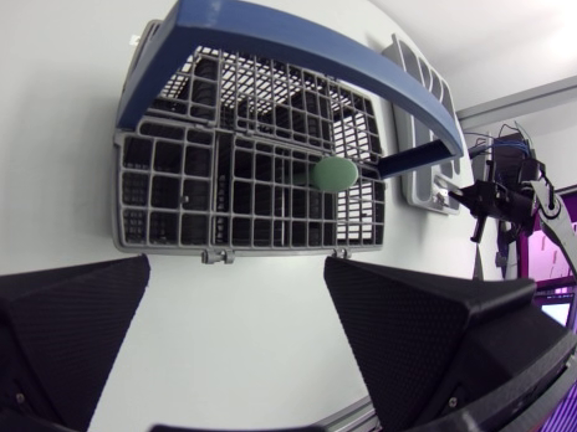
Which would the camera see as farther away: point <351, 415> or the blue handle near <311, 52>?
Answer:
That's point <351, 415>.
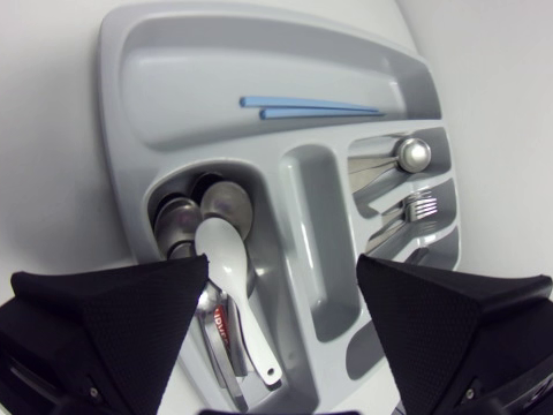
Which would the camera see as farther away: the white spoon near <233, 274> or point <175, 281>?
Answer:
That's the white spoon near <233, 274>.
